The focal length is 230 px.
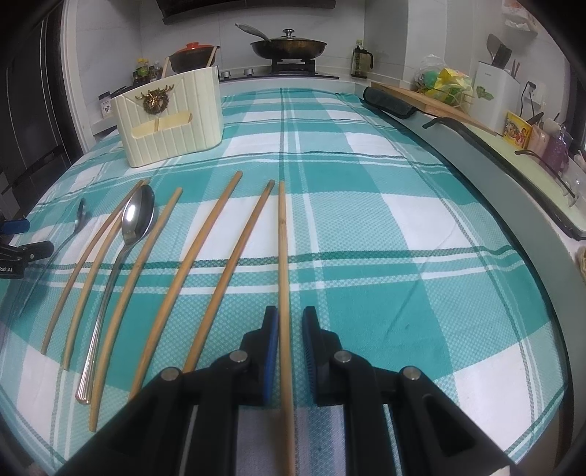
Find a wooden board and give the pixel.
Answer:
(421, 98)

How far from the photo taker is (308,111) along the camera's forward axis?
416 mm

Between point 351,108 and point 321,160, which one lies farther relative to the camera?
point 351,108

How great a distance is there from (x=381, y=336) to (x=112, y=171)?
0.432m

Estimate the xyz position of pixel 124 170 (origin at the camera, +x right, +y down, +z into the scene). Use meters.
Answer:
(-0.264, -0.134, 0.272)

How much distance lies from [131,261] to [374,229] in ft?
0.658

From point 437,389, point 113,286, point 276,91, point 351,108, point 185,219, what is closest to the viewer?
point 437,389

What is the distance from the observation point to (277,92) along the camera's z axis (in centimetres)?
57.5

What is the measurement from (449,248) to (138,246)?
26.7 centimetres

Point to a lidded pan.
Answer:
(289, 45)

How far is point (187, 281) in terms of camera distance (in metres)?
0.141

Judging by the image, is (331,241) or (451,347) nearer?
(451,347)

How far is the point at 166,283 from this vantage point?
5.47 inches

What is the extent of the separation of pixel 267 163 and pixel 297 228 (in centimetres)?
11.8

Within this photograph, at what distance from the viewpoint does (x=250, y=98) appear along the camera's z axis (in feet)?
1.768

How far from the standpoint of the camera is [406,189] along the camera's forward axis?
0.215m

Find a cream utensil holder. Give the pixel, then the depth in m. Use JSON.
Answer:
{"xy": [169, 117], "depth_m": 0.232}

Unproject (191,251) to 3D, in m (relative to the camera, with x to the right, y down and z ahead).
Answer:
(-0.071, -0.001, 0.153)

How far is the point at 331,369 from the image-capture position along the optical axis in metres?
0.071

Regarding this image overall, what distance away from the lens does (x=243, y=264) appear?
0.151 m
